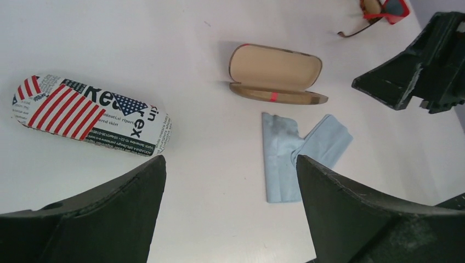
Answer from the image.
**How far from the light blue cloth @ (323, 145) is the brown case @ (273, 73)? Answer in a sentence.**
The real-world distance between the brown case @ (273, 73) and the light blue cloth @ (323, 145) is approximately 148 mm.

